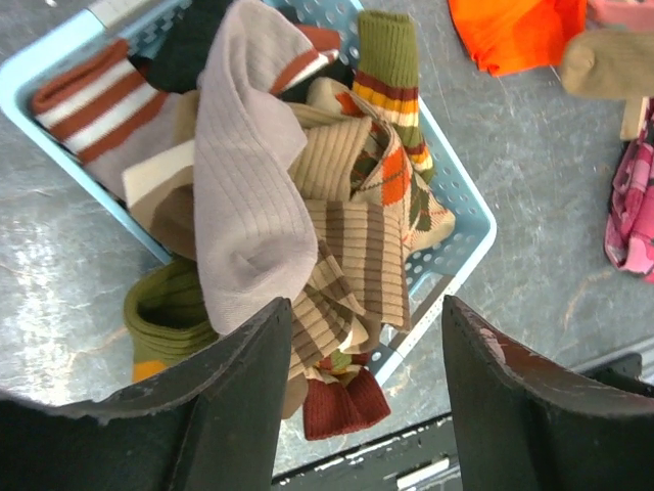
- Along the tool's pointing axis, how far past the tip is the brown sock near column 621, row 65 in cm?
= 33.2
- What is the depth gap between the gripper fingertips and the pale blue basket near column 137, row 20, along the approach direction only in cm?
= 18.4
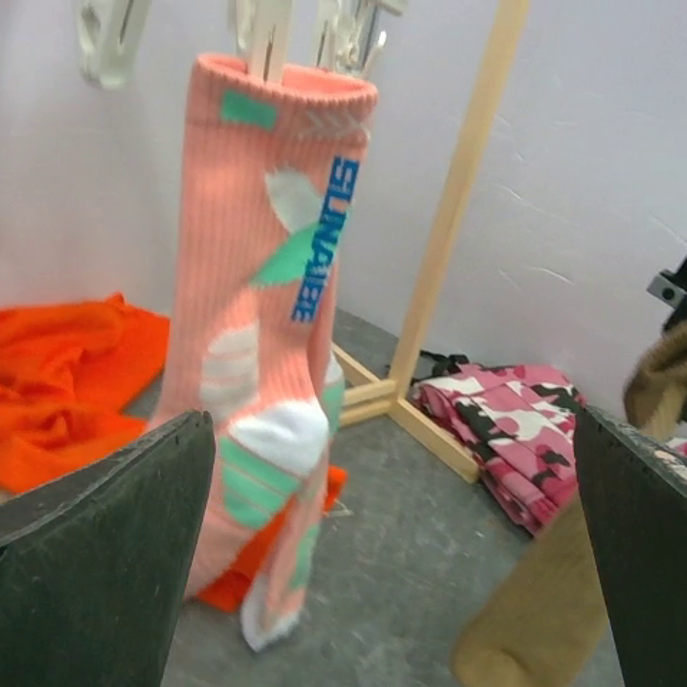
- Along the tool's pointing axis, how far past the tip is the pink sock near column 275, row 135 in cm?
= 15.5
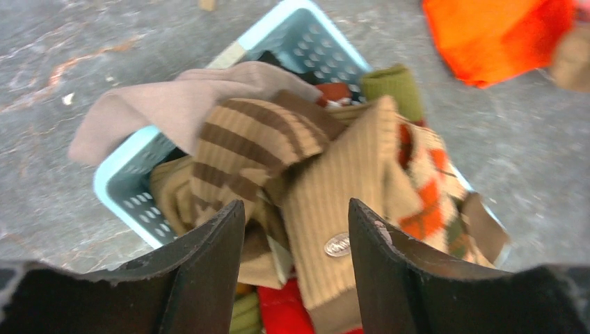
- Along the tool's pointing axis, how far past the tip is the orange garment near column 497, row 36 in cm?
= 26.0
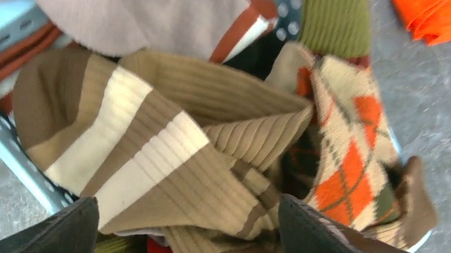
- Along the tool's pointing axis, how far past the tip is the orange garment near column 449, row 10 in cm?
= 24.7
